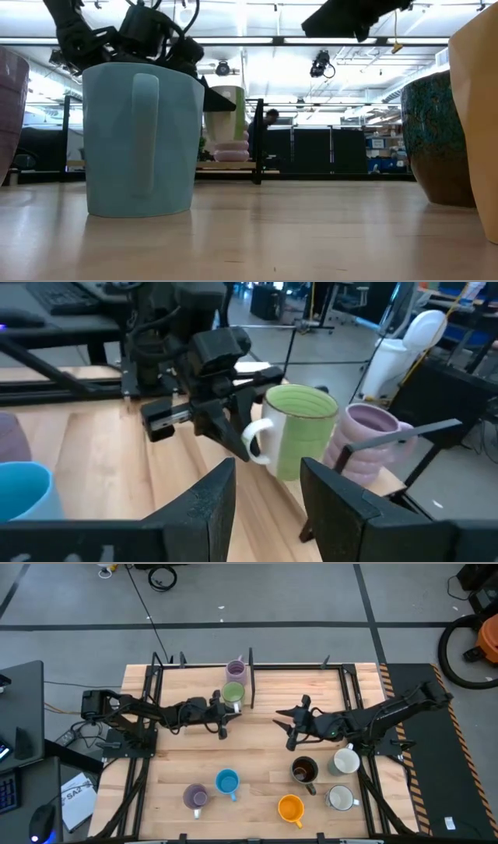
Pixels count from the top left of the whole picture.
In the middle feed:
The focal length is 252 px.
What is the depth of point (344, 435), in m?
0.36
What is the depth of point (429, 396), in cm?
206.4
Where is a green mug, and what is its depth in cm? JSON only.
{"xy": [299, 434], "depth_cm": 26.6}
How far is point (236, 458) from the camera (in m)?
0.47
